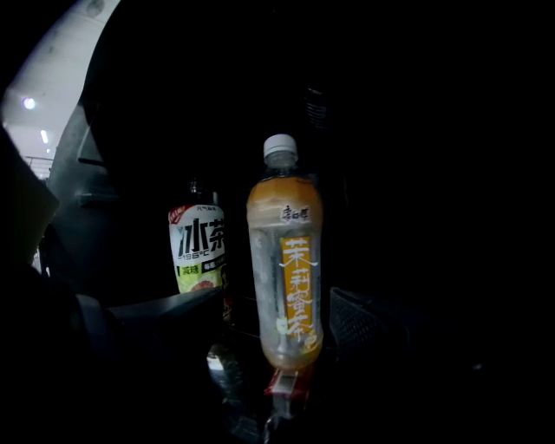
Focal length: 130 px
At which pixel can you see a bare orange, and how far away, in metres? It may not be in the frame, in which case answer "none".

none

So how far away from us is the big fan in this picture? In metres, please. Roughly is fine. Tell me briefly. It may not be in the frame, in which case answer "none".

none

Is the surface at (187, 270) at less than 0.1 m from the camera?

No

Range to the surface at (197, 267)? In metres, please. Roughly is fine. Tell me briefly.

Depth: 0.15 m.

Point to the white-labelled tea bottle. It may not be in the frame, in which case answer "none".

(198, 252)

